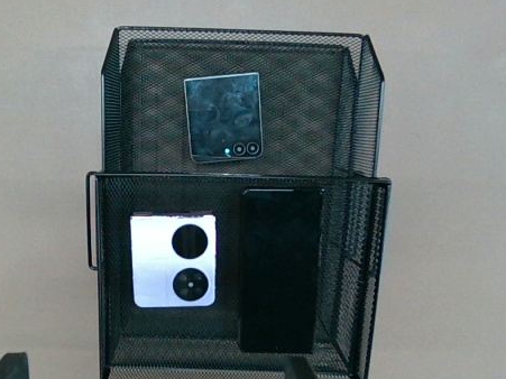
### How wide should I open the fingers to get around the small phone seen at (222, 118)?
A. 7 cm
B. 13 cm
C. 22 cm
A. 7 cm

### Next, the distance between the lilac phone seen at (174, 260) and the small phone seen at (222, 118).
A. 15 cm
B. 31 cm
A. 15 cm

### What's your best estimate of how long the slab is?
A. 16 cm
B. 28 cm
A. 16 cm

